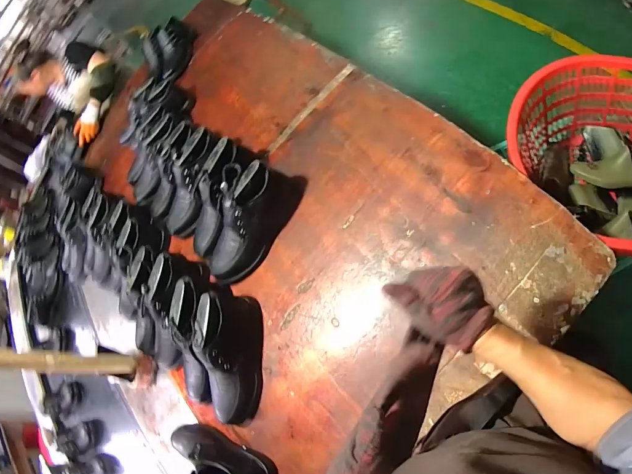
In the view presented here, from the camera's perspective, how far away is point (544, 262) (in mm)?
581

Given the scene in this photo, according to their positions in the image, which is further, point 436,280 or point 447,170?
point 447,170

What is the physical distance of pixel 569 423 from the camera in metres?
0.290

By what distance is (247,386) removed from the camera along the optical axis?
0.765 meters

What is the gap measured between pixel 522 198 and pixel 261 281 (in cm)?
57.8

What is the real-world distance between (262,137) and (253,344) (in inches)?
20.22

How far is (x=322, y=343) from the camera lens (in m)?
0.751

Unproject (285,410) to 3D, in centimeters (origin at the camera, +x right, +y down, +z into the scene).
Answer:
(-8.1, 36.4, 74.9)

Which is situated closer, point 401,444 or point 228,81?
point 401,444

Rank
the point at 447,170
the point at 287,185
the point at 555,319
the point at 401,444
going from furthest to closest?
the point at 287,185 > the point at 447,170 > the point at 555,319 > the point at 401,444

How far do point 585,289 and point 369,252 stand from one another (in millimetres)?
419

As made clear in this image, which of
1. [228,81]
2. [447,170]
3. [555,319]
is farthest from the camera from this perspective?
[228,81]

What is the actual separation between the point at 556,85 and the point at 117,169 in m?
1.459

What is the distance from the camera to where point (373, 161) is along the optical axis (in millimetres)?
795

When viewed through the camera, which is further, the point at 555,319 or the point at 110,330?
the point at 110,330

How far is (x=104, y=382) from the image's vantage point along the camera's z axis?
109.3 centimetres

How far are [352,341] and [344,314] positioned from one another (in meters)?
0.056

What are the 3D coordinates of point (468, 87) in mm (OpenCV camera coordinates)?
(695, -725, 1598)

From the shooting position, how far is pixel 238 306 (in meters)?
0.771

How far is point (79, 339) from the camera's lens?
1348mm

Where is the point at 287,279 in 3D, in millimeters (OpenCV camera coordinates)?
(-64, 90, 819)

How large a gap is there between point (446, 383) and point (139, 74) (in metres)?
1.621

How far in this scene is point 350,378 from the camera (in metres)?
0.705
